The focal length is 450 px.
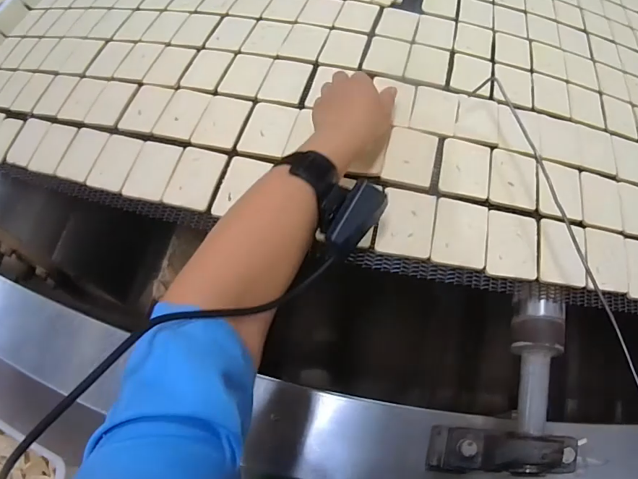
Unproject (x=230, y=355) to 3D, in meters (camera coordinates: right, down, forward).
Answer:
(-0.057, 0.072, 0.267)

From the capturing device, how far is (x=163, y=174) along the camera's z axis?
1.683 feet

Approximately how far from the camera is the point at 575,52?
1.990ft

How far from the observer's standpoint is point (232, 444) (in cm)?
24.0

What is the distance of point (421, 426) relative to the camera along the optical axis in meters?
0.527

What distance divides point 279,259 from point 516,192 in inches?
12.08

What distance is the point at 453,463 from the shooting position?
1.368 ft

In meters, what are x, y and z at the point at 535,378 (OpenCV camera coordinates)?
(0.224, 0.154, 0.419)

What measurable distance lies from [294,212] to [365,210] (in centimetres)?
6.6

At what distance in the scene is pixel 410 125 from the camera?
528 millimetres

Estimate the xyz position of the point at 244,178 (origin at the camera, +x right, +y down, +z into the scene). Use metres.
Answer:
(-0.087, -0.068, 0.504)

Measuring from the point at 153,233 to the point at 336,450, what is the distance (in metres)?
0.496

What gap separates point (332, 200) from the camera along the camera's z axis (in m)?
0.382

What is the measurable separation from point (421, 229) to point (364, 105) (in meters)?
0.145

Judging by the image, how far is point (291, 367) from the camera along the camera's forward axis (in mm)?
1477

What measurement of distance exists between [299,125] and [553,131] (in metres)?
0.337

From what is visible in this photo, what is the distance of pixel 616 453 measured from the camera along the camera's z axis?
496 millimetres
